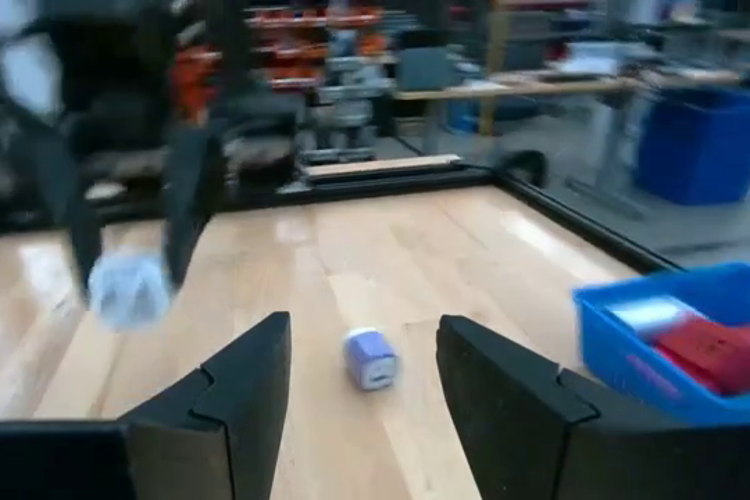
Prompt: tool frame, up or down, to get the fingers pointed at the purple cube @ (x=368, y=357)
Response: down

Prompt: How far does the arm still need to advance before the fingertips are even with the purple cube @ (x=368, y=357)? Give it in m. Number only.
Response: 0.167

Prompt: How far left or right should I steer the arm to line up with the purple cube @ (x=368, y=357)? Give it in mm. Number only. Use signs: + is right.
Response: +23

